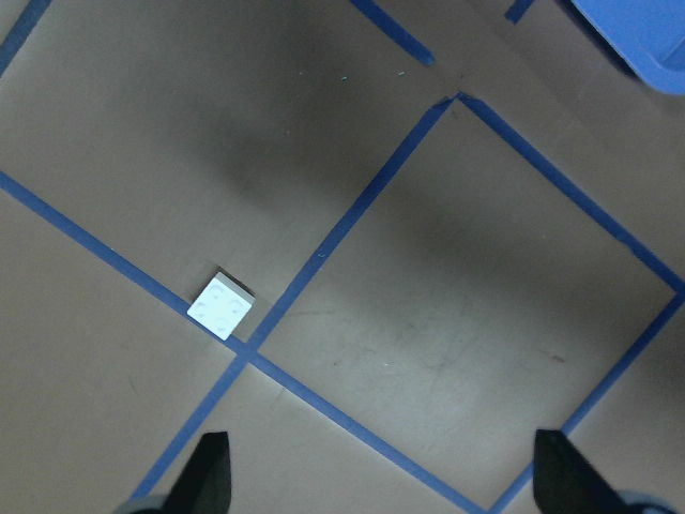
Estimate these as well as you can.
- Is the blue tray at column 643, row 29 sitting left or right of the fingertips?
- Looks like right.
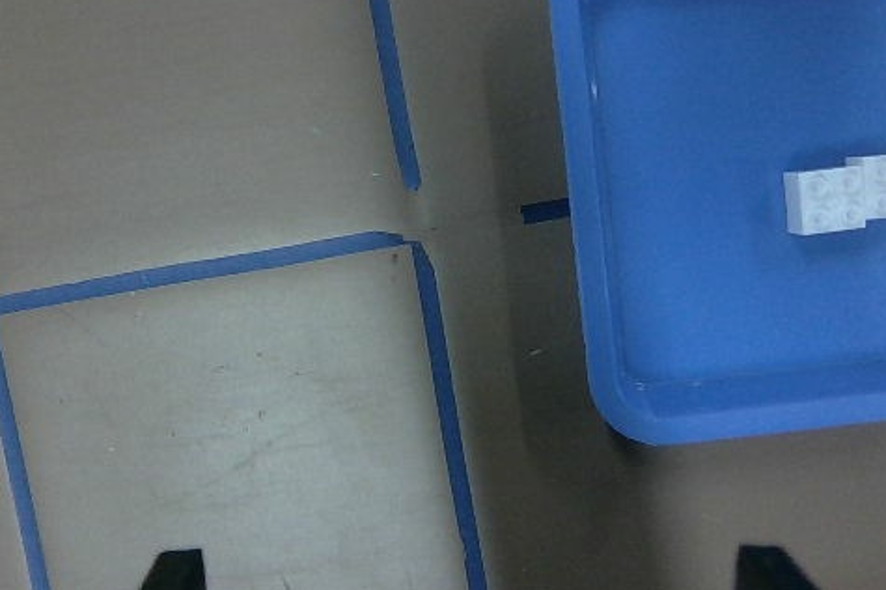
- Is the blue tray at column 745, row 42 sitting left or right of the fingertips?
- Looks like right.
